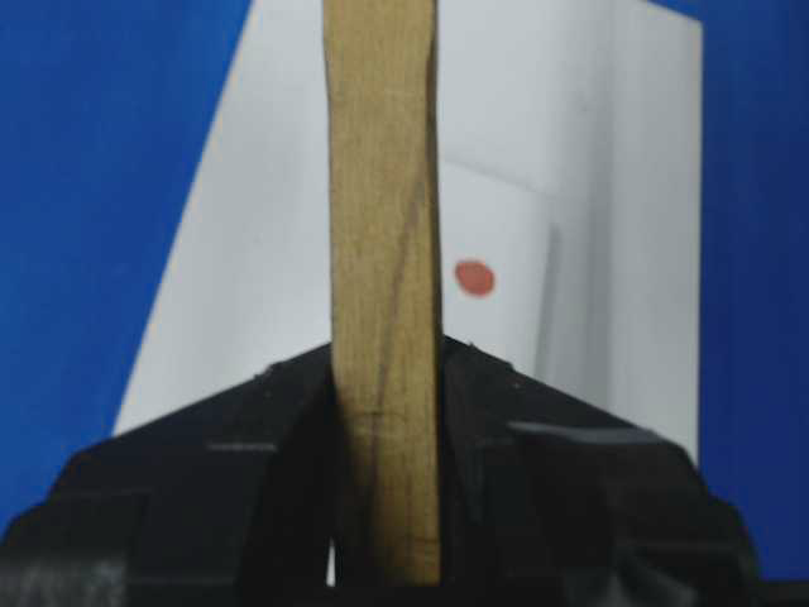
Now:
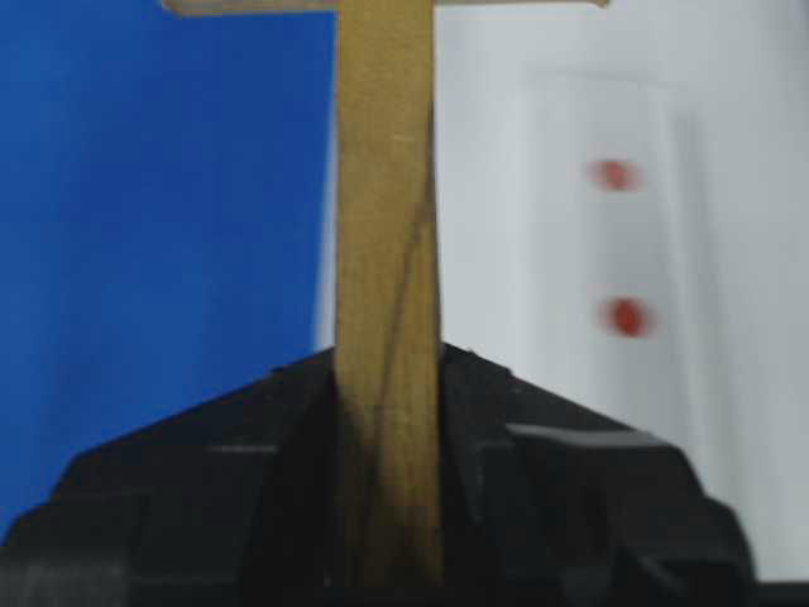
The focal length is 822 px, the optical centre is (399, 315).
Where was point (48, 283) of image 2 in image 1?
out of view
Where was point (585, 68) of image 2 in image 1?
[443, 155]
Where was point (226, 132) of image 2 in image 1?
[39, 144]
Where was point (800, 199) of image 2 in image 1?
[621, 330]
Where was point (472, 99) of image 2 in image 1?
[321, 163]
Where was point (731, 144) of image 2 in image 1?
[567, 263]
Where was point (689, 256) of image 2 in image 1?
hidden
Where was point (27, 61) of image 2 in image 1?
out of view
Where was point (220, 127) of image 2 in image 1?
[33, 137]
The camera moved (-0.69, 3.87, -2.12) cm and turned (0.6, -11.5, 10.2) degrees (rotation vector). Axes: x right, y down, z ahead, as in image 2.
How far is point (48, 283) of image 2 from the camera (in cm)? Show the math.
In image 1: out of view, so can't triangulate
Depth by eye ≈ 33.6 cm
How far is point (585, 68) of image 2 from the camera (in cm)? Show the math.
In image 1: (443, 155)
Lens distortion: small
Corrected for the turn = (443, 155) rotated by (-0.6, 11.5, -10.2) degrees = (582, 139)
Disparity in y = 139 - 68 = 71 px
Pixels from centre = 139 - 315 = -176 px
Depth = (focal length * move down - pixels from centre * move ahead) / disparity = (822 * 3.87 - (-176) * (-2.12)) / 71 = (3181.14 - 373.12) / 71 = 2808.02 / 71 = 39.5 cm
